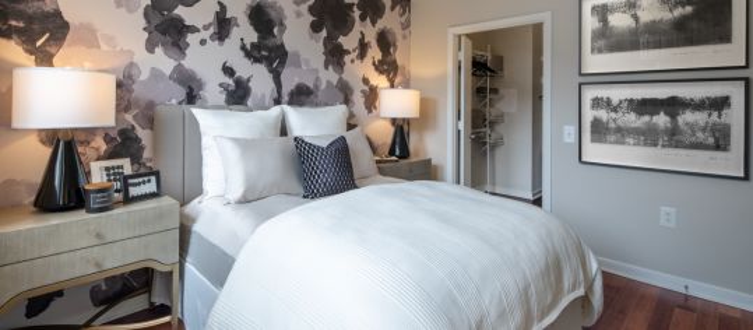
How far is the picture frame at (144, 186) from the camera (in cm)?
202.7
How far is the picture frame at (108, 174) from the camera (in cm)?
213.9
